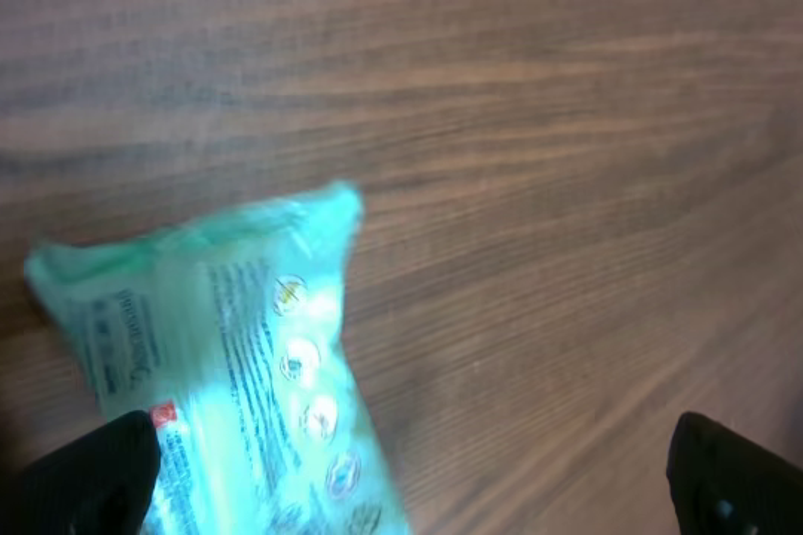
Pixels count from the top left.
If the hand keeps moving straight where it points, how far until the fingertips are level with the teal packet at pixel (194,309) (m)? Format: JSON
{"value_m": 0.028}
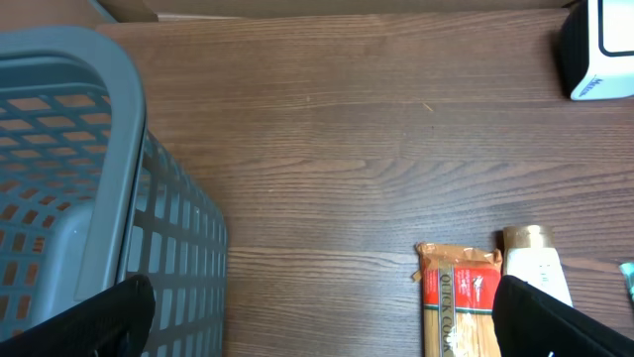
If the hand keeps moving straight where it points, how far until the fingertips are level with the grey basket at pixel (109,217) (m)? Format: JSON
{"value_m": 0.055}
